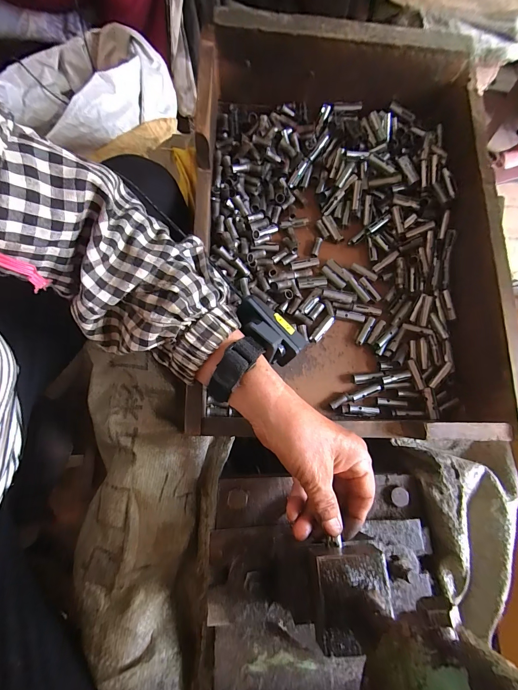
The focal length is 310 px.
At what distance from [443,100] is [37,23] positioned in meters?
0.91

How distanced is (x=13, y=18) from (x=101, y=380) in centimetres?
95.2

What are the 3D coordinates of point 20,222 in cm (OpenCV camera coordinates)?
(-15.4, -7.9, 20.5)

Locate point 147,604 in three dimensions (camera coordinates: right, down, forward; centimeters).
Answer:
(-10.7, 24.9, 29.2)

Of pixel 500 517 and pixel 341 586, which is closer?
pixel 341 586

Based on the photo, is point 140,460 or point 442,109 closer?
point 140,460

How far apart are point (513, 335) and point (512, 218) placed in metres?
1.01

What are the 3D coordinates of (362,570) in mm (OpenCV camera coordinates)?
(75, 163, 219)

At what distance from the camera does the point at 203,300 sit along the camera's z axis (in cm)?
26.7

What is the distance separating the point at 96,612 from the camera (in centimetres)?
29.5

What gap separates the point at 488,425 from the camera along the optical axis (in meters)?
0.30

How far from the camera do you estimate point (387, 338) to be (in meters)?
0.38

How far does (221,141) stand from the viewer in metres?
0.42

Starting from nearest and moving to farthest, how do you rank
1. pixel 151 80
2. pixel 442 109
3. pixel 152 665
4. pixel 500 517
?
1. pixel 152 665
2. pixel 500 517
3. pixel 442 109
4. pixel 151 80

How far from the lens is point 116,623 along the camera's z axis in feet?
0.94

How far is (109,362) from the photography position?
0.36m

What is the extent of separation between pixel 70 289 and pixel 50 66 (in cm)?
75.7

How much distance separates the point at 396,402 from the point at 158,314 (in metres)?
0.29

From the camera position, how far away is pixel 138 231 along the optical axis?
26.3 cm

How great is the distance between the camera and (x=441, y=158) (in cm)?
40.1

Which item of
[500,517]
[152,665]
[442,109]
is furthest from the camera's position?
[442,109]

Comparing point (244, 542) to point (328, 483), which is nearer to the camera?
point (328, 483)

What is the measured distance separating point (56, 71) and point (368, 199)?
0.77 meters
